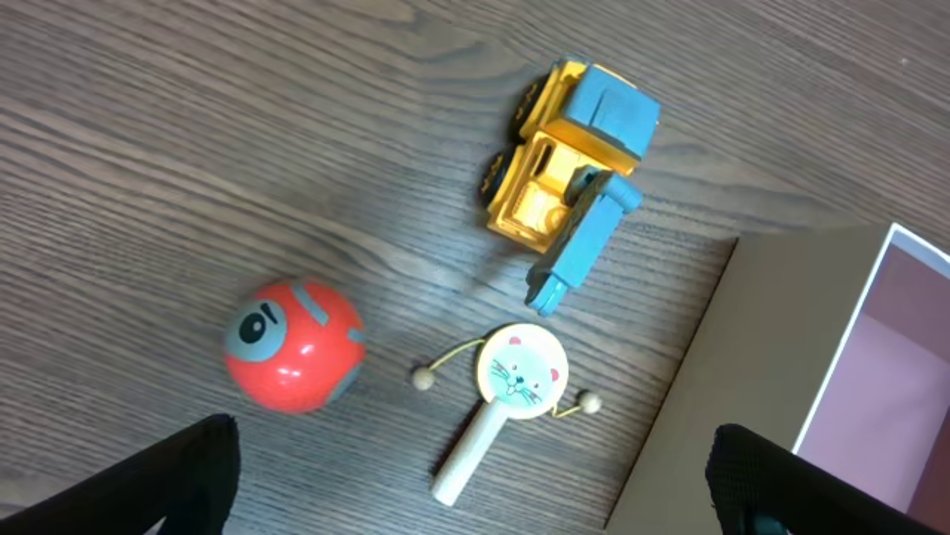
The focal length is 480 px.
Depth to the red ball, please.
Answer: about 19.7 centimetres
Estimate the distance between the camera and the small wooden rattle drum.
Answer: about 26.2 centimetres
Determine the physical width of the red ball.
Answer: about 5.6 centimetres
